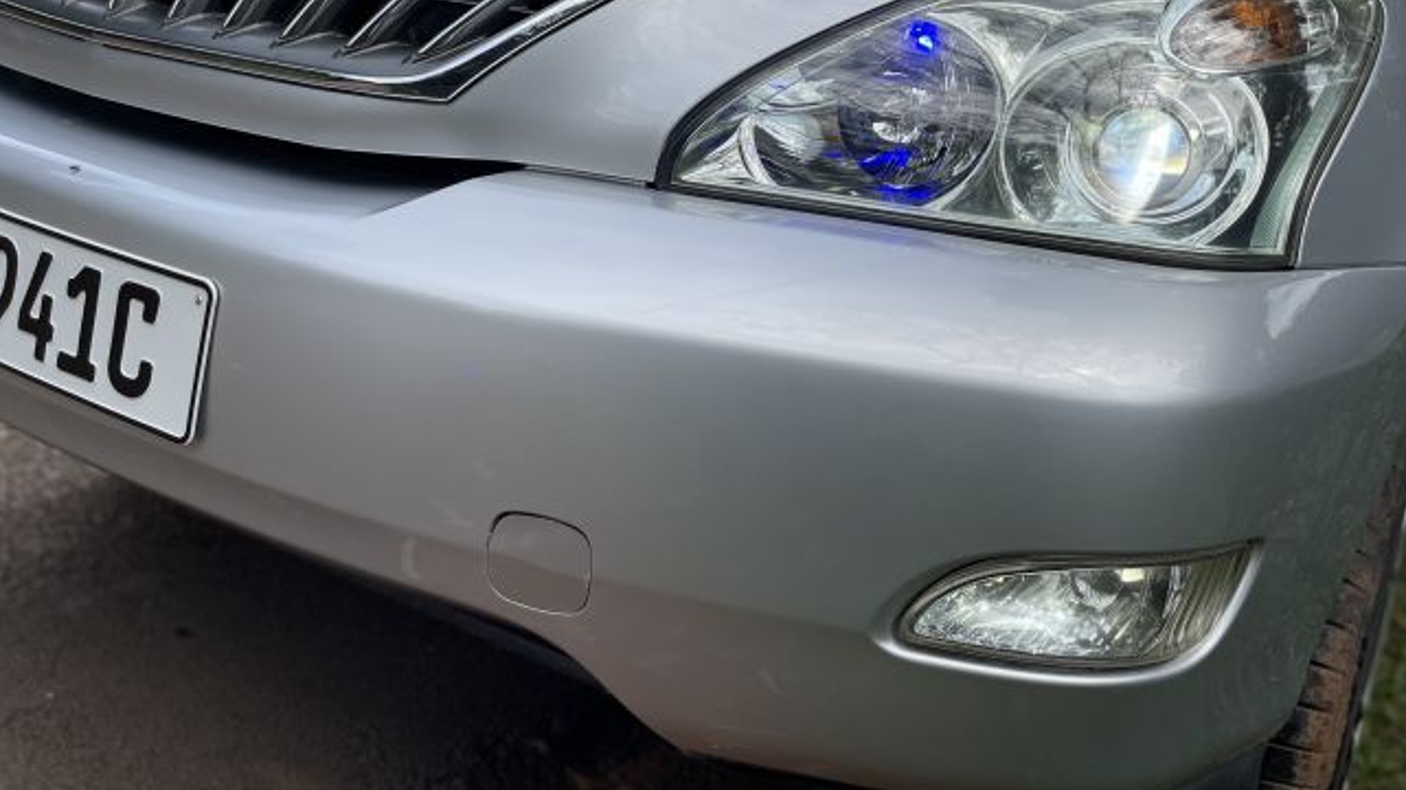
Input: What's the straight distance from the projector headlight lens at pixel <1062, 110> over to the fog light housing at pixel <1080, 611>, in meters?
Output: approximately 0.4 m
